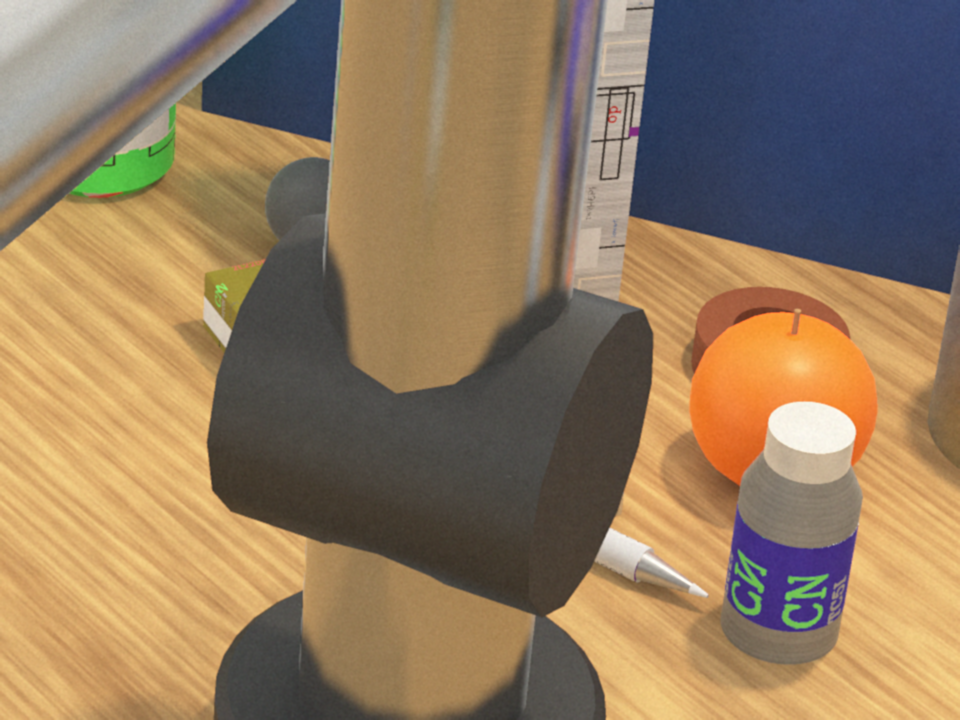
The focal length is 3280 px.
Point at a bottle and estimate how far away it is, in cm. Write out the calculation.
Pixel: (794, 538)
Endpoints: (773, 662), (816, 403)
Span in the image = sqrt((816 - 773)**2 + (662 - 403)**2) = 263 px
Actual span ~ 9.5 cm
Depth = focal length * actual span / span in the image = 3280 * 9.5 / 263 = 118.5 cm
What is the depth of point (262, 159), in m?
1.410
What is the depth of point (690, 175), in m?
1.374
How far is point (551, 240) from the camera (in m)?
0.954
